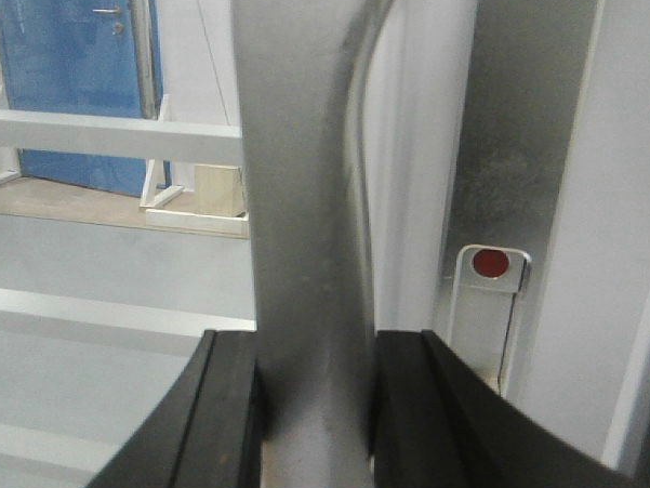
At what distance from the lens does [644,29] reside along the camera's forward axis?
0.546 ft

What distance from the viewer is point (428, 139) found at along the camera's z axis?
0.209 meters

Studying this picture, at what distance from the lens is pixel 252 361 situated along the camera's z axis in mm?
95

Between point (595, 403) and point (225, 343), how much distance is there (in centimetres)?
18.3

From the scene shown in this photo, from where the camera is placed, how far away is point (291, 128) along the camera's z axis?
0.078 meters

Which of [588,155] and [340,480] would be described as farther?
[588,155]

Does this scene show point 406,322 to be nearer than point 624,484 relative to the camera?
No

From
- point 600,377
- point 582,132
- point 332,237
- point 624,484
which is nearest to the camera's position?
point 624,484

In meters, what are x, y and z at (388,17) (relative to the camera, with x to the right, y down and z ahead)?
(0.023, -0.083, 0.194)

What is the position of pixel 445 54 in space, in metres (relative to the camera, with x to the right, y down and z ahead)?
(0.044, -0.070, 0.195)

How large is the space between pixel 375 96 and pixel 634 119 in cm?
9.0

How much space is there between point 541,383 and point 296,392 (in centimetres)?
16.2

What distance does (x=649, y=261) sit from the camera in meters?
0.195

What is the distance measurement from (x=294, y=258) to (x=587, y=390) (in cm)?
18.3

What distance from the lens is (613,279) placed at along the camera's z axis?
0.656 feet

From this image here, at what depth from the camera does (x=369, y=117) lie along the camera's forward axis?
21.2cm

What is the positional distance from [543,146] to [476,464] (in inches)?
5.69

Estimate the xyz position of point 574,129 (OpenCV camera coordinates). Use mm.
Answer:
(85, -39, 182)

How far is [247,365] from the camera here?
94 millimetres

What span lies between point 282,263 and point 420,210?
5.59 inches

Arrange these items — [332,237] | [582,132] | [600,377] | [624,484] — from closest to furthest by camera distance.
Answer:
[624,484] → [332,237] → [582,132] → [600,377]

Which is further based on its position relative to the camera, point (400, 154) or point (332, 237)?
point (400, 154)

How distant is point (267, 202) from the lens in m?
0.083
